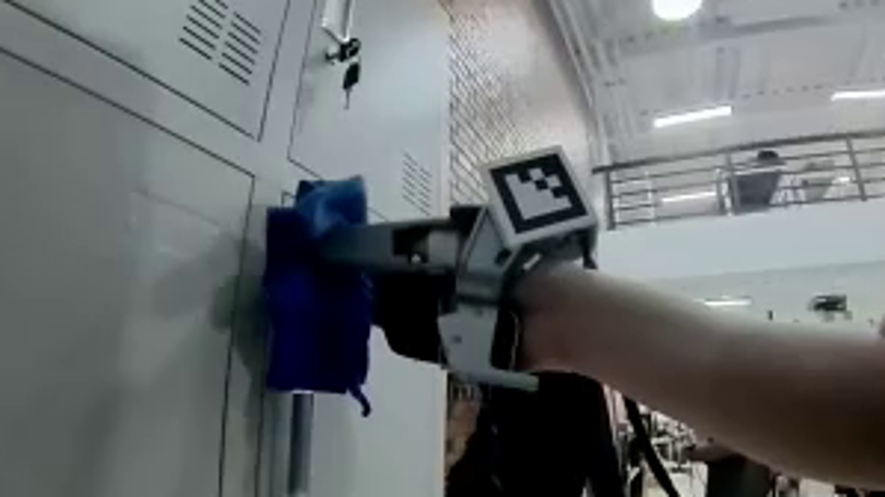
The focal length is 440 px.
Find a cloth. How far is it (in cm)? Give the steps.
Location: (309, 294)
Opposite edges: (318, 181), (318, 391)
Span in pixels = 391 − 181 = 210 px
Actual span ≈ 15.2 cm
Distance = focal length × actual span ÷ span in pixels = 440 × 15.2 ÷ 210 = 31.8 cm
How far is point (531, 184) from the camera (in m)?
0.28
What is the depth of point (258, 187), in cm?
32.1
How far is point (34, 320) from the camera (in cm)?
18.6
